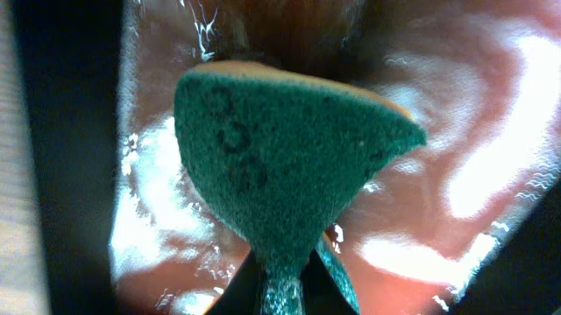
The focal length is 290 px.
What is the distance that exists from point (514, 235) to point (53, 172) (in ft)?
0.681

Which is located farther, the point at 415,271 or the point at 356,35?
the point at 415,271

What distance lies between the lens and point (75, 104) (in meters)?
0.104

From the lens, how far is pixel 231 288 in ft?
0.210

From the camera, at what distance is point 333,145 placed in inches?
2.62

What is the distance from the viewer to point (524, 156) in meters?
0.116

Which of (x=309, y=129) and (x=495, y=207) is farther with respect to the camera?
(x=495, y=207)

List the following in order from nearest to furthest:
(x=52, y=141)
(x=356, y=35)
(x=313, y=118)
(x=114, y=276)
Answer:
(x=313, y=118) → (x=356, y=35) → (x=52, y=141) → (x=114, y=276)

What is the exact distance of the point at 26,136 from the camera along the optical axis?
0.114 m

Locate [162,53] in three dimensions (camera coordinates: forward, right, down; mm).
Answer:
(94, -40, -35)

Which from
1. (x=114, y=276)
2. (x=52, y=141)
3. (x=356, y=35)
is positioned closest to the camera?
(x=356, y=35)

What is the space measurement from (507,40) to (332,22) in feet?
0.203

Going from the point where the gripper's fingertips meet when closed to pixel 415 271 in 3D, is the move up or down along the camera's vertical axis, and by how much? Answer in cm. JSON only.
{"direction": "down", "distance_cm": 2.5}

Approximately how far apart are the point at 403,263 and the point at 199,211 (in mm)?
104

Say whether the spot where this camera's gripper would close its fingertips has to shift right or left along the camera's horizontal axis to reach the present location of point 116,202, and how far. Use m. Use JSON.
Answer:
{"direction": "left", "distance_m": 0.072}

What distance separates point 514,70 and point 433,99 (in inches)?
1.15

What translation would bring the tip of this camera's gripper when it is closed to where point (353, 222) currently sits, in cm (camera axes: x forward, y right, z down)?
(3.6, 3.4, -0.4)

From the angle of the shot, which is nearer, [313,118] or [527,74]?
[313,118]

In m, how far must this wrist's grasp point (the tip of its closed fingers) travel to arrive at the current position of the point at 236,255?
0.049

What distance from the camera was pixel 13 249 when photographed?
5.68 inches

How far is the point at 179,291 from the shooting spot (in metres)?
0.151

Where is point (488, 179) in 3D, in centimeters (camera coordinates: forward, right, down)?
(12.1, 8.8, 0.9)

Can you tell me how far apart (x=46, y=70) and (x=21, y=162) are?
4.8 centimetres

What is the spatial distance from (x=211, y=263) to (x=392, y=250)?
0.089 meters

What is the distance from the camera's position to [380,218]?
130mm

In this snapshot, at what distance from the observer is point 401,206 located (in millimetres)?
127

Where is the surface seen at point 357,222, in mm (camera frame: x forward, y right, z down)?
(131, 34, 30)
